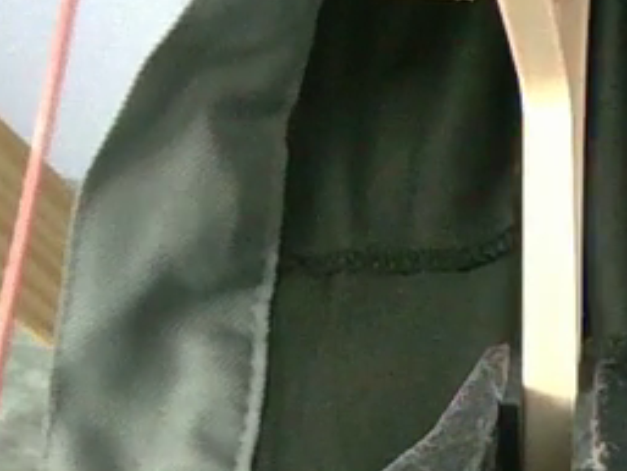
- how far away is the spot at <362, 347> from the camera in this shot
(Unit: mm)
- It's about 208 mm away.
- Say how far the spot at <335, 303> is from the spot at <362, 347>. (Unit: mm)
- ~10 mm
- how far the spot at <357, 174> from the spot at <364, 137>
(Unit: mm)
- Estimated: 8 mm.
